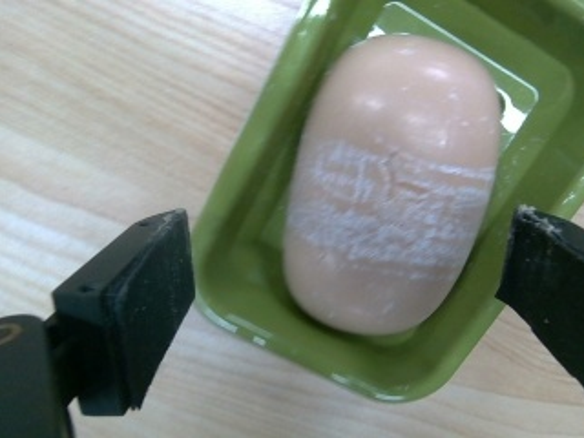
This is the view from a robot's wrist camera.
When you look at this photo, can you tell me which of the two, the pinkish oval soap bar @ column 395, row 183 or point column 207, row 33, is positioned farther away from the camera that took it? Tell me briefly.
I think point column 207, row 33.
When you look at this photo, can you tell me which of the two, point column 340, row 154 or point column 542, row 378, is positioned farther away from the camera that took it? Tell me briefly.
I think point column 542, row 378.
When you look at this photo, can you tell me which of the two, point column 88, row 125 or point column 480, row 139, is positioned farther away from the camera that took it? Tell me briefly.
I think point column 88, row 125.
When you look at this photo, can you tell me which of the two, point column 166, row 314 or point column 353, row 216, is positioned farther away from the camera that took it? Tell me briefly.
I think point column 353, row 216.
